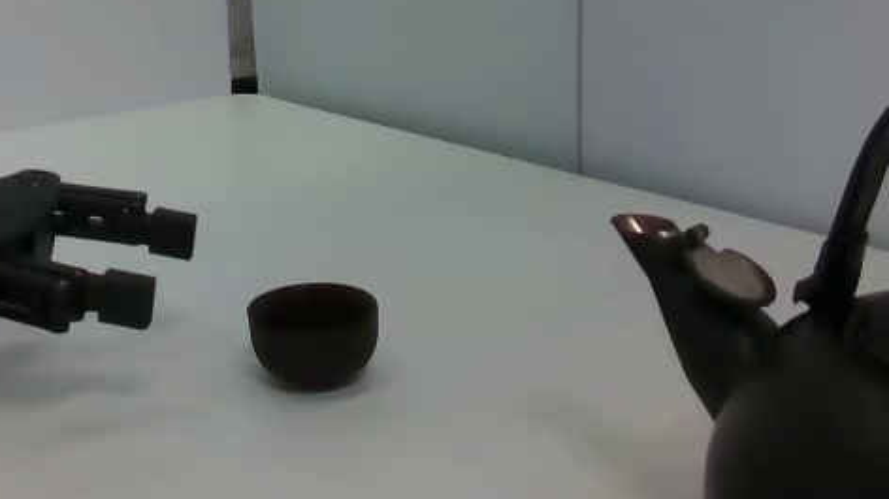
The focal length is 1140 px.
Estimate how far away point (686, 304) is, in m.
0.315
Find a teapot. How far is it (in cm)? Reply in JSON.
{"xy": [799, 428], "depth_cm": 25.3}
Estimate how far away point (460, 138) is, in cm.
83.2
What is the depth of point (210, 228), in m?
0.640
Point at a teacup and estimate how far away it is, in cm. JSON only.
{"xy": [313, 332], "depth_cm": 42.2}
